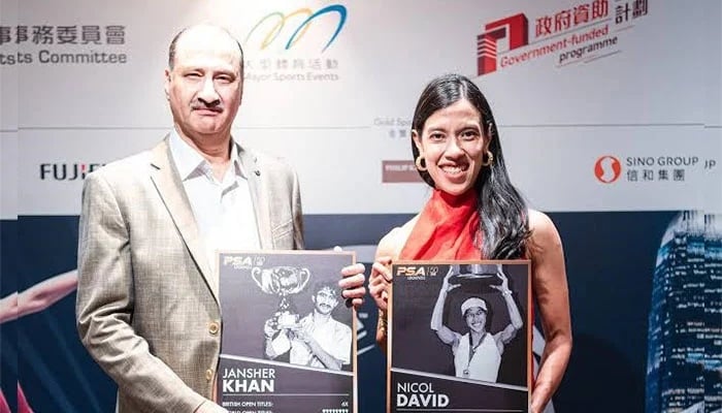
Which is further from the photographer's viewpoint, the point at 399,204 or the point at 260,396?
the point at 399,204

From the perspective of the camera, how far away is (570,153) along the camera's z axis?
4125 mm

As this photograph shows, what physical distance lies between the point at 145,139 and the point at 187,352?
1.53 metres

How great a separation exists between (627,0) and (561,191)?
0.87 meters

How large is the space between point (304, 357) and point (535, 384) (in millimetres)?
758

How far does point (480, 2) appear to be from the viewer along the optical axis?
4.09 m

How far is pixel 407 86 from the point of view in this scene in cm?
407

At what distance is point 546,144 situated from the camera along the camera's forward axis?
4113mm

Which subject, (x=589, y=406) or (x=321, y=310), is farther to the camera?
(x=589, y=406)

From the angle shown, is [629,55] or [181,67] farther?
[629,55]

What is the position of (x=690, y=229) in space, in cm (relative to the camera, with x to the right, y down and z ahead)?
(143, 10, 418)

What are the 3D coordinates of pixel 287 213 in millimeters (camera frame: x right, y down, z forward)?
(-234, 21, 3049)

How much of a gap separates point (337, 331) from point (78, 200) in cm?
181

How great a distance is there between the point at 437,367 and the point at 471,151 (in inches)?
26.3

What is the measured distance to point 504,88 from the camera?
13.4 feet

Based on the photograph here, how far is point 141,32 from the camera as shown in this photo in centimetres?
404

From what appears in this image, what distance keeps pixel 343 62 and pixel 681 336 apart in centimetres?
188

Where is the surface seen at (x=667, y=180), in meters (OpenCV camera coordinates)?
(1.33, -0.11, 4.17)

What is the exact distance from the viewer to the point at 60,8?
405cm

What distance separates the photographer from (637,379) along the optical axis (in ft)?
13.8

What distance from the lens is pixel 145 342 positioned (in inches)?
108
